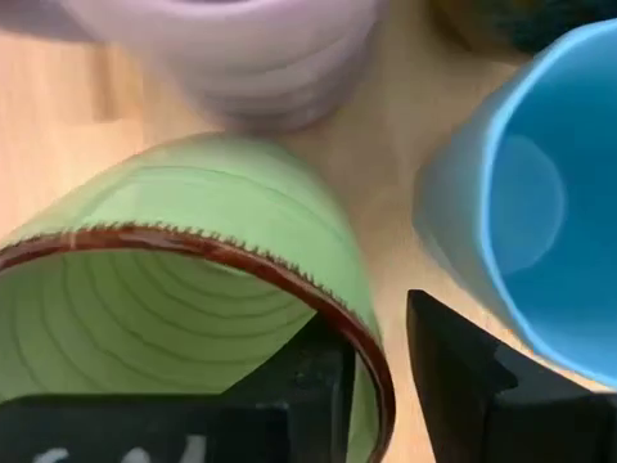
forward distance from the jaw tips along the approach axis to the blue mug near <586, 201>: 65 millimetres
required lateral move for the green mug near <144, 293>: Left
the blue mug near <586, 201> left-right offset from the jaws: 87 millimetres to the right
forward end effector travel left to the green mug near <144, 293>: 32 millimetres
